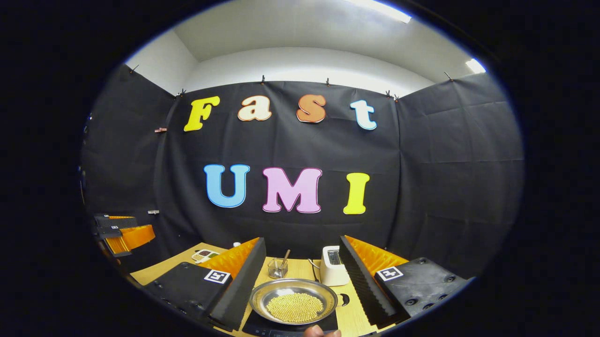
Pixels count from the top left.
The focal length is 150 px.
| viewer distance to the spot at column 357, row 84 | 117 cm. |
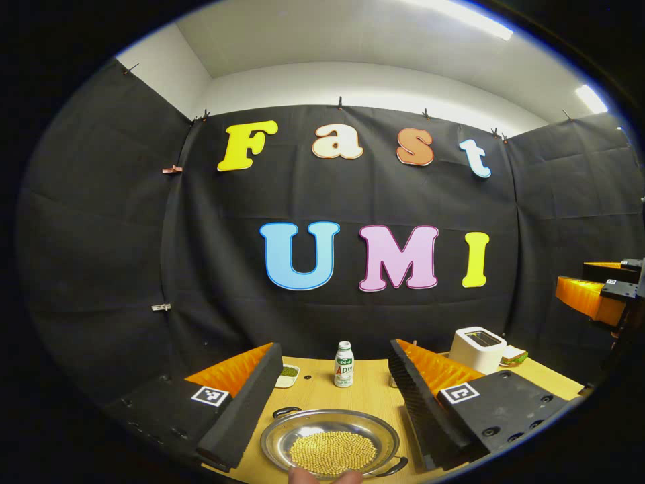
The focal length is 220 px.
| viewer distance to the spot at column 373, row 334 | 85 cm. |
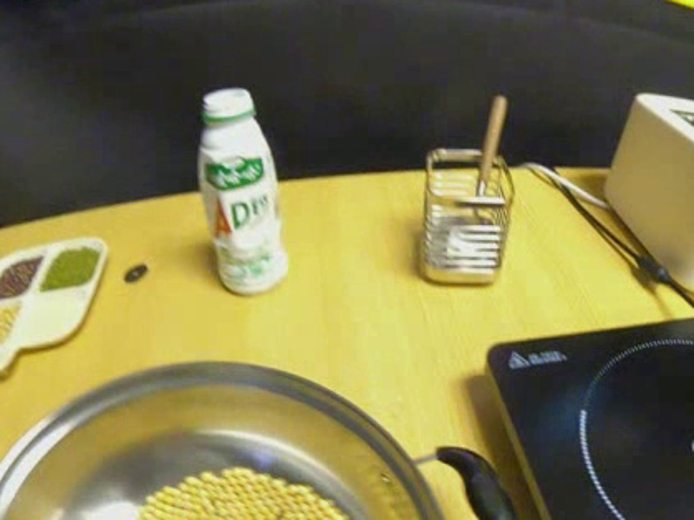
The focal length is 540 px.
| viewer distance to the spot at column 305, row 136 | 72 cm. |
